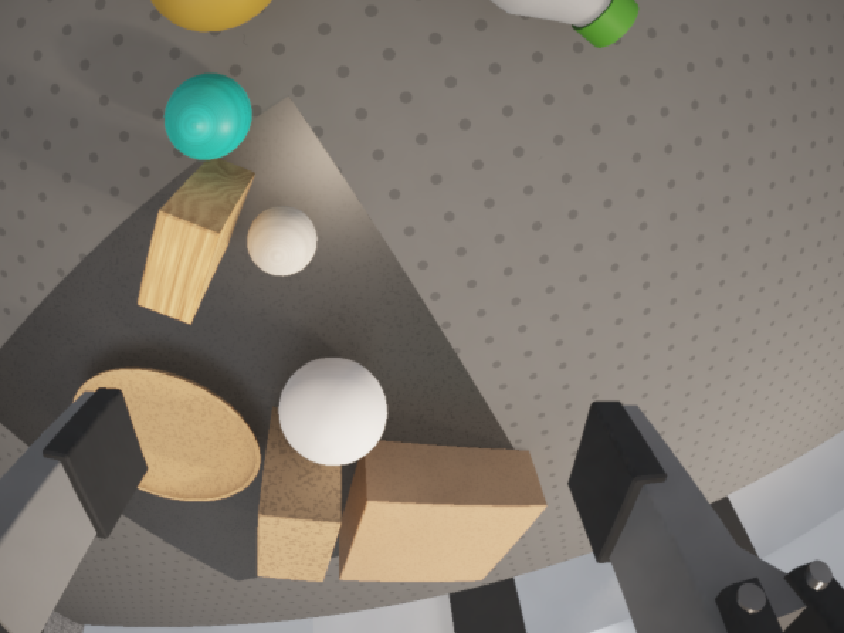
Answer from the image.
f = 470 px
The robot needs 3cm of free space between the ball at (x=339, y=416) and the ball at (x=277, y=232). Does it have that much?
yes
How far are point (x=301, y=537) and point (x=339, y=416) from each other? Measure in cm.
9cm
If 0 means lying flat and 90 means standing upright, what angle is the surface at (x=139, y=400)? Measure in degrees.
0°
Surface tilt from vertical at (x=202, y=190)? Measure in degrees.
0°
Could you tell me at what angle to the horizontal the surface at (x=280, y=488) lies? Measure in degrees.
90°
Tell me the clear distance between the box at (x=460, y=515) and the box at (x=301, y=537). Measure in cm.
2cm
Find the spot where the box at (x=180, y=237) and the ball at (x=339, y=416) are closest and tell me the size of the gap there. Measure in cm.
8cm
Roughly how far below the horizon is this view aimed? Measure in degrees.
54°
